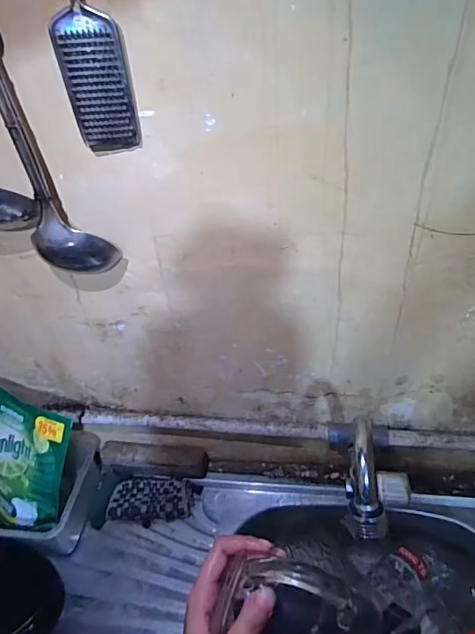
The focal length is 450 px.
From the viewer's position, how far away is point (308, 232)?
47.9 centimetres

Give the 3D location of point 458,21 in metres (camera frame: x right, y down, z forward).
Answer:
(0.178, -0.237, 0.324)

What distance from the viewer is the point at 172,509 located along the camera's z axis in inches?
29.50

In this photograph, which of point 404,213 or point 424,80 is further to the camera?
point 404,213

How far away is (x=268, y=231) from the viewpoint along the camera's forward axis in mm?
487

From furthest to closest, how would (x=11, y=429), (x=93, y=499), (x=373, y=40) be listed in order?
(x=93, y=499) > (x=11, y=429) > (x=373, y=40)

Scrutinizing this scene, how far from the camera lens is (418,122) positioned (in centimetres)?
38.2

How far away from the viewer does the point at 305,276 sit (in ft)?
1.706

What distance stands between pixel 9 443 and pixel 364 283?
556 mm

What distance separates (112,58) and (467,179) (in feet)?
1.144

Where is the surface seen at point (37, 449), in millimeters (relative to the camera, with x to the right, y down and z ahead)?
(-276, 181, 668)

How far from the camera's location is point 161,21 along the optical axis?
359 millimetres

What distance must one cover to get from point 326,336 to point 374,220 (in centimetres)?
18.0

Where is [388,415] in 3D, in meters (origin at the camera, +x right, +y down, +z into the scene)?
(0.229, 0.146, 0.674)

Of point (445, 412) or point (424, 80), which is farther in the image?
point (445, 412)

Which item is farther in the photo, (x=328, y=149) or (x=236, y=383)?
(x=236, y=383)

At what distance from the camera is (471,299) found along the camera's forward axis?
50.8cm

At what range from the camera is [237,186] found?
45.6 cm

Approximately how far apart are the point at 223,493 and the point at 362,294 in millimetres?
445

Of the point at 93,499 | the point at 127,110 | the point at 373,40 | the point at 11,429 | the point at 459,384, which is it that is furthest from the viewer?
the point at 93,499

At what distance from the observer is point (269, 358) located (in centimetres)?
62.6

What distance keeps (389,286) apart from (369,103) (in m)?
0.214

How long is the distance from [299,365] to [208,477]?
0.303m
